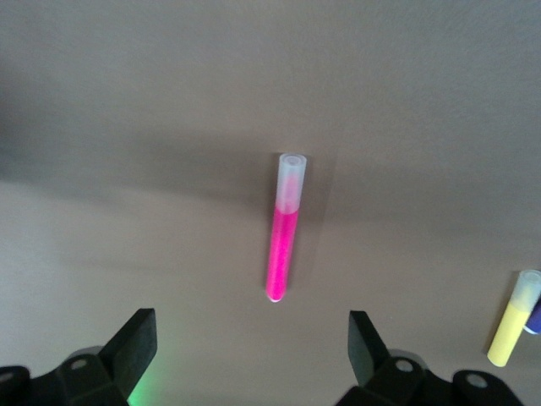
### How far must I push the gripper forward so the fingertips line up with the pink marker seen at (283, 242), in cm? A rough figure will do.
Looks like 6 cm.

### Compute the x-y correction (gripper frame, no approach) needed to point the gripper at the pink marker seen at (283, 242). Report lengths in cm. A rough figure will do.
Move the gripper 2 cm right and 3 cm up.

